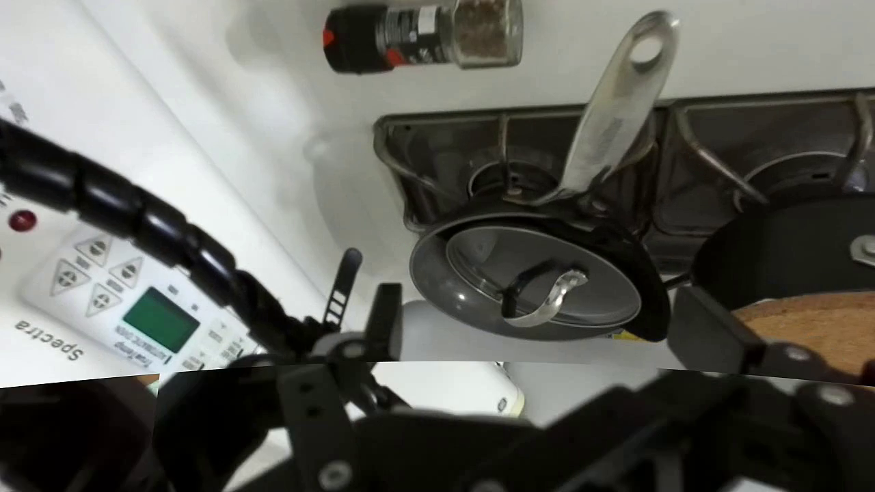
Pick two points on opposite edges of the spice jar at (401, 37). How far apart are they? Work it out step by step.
Real span ≈ 12.1 cm
Edge pixels: (323, 41), (522, 31)
Span in the image = √((522 - 323)² + (41 - 31)²) = 199 px
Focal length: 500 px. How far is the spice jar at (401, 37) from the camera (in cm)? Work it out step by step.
Distance = focal length · real span / span in the image = 500 · 12.1 / 199 = 30.4 cm
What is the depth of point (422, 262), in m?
0.43
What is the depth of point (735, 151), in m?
0.37
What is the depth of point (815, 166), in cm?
37.0
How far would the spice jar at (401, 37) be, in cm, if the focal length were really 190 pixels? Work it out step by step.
Distance = focal length · real span / span in the image = 190 · 12.1 / 199 = 11.6 cm
